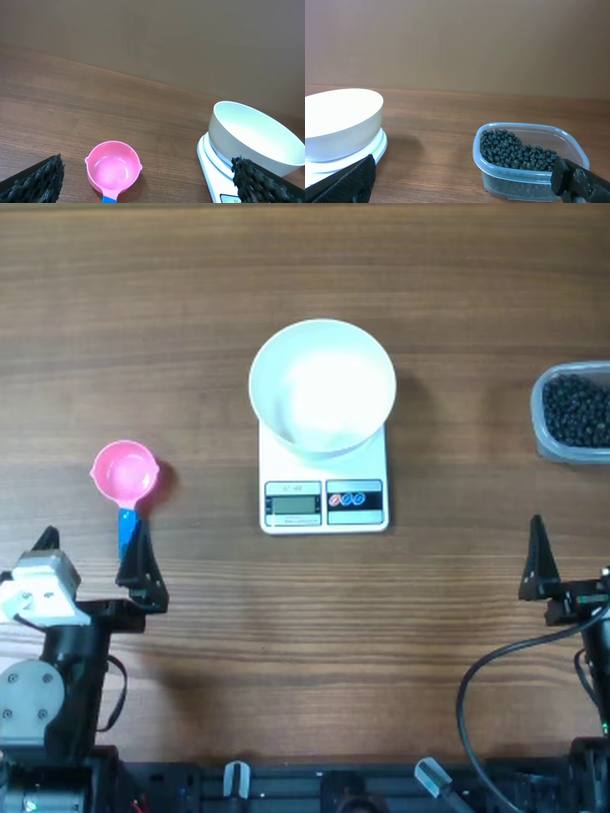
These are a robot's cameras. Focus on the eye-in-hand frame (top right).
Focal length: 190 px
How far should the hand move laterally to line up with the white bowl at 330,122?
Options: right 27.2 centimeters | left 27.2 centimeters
left 27.2 centimeters
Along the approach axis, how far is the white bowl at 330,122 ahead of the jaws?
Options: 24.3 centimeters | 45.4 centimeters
24.3 centimeters
